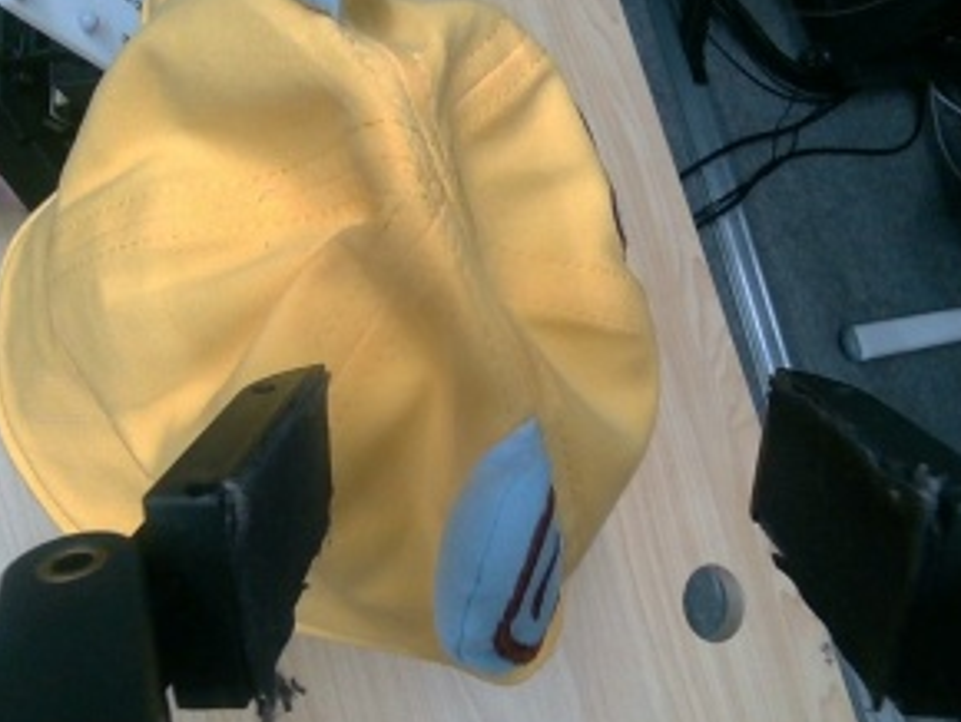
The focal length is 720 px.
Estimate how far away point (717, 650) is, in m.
0.469
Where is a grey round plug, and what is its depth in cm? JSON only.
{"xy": [714, 597], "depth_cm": 47.8}
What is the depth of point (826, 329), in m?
1.416
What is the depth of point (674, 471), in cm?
48.7
